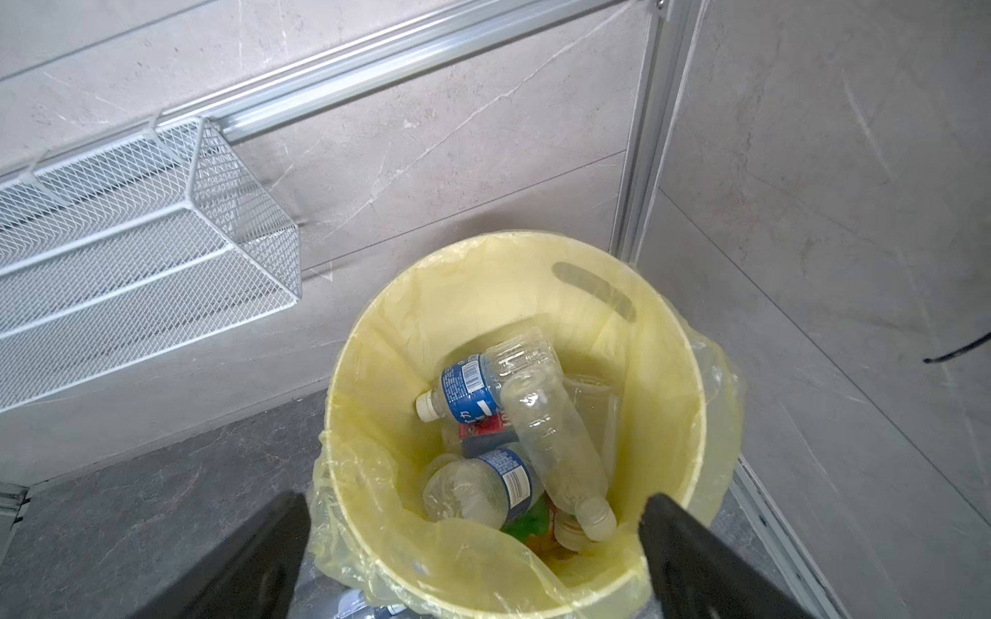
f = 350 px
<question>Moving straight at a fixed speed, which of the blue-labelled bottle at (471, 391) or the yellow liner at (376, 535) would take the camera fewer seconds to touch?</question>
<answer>The yellow liner</answer>
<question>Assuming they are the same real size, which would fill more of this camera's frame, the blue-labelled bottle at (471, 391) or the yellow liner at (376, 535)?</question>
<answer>The yellow liner</answer>
